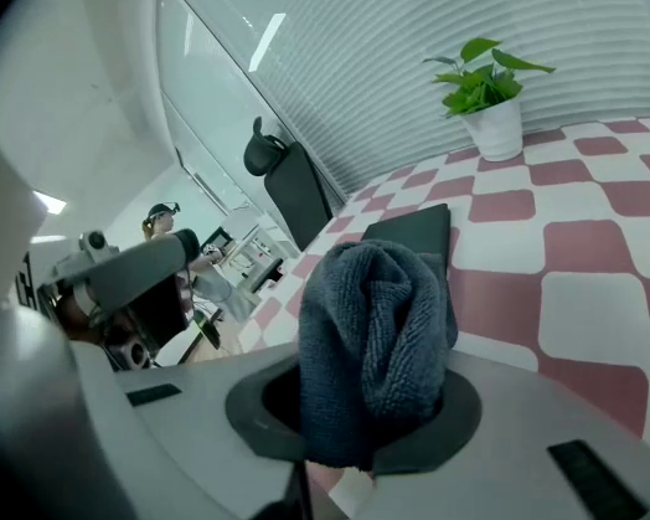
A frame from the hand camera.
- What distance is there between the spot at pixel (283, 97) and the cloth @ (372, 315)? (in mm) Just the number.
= 830
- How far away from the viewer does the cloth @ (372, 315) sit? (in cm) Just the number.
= 7
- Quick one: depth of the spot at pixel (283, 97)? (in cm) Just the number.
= 57
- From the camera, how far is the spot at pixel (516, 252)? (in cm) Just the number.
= 12
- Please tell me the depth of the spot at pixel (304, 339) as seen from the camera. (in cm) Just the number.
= 7
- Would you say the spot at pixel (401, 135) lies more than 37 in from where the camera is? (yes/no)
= no
